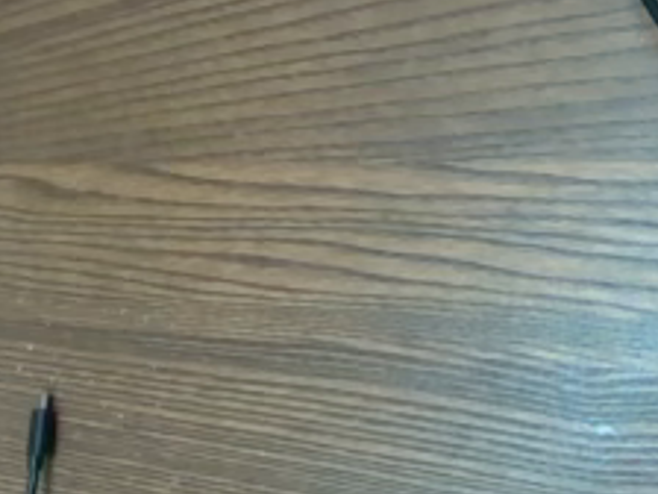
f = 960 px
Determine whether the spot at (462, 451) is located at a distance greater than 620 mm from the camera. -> No
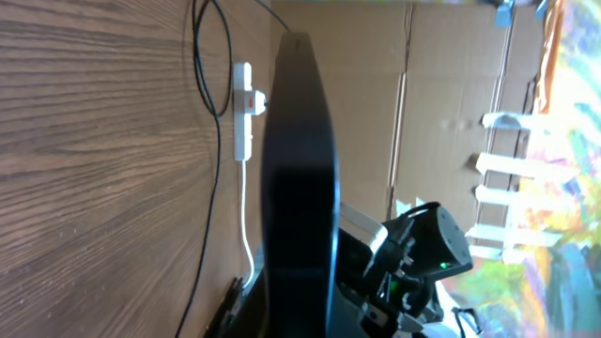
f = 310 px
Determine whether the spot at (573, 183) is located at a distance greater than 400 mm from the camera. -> Yes
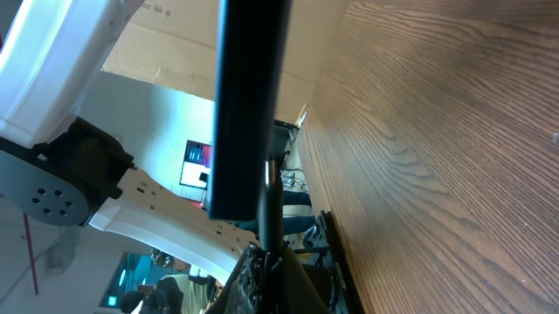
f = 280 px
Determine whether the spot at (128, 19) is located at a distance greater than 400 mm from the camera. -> No
